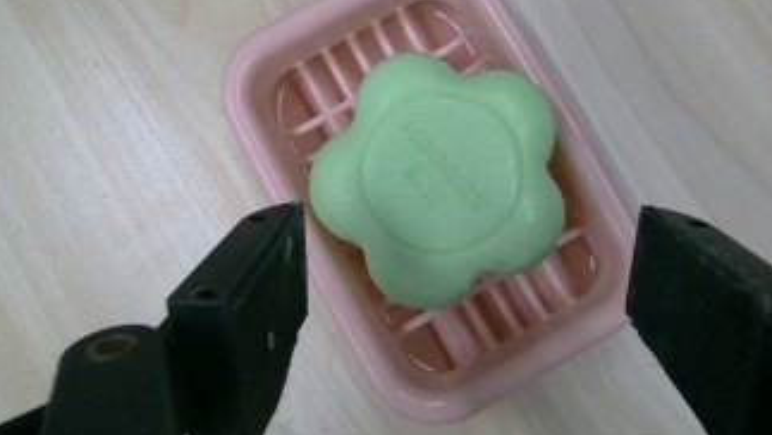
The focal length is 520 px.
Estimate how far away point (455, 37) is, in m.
0.165
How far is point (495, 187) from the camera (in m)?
0.122
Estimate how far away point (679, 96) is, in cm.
17.9
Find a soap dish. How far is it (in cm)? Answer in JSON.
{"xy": [448, 359], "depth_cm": 15.8}
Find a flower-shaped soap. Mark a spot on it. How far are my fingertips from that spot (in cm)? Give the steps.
Where the fingertips would meet: at (458, 228), depth ≈ 11.2 cm
Flower-shaped soap: at (433, 190), depth ≈ 12.2 cm
Forward = object depth − fingertip depth = 12.2 − 11.2 = 1.0 cm
Right of the fingertips ≈ -0.5 cm
Down from the fingertips ≈ -0.8 cm
Distance = √(forward² + right² + down²) = √(1.0² + (-0.5)² + (-0.8)²) = 1.4 cm
